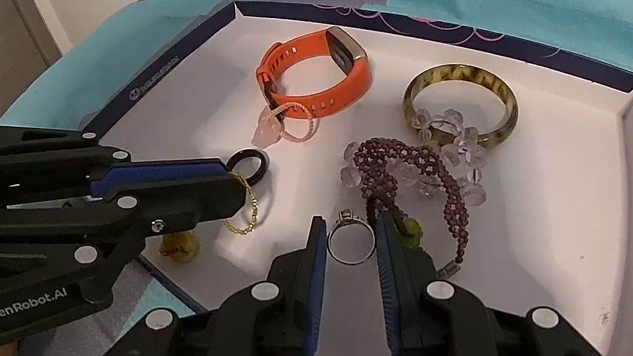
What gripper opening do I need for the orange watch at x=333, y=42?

2.4 in

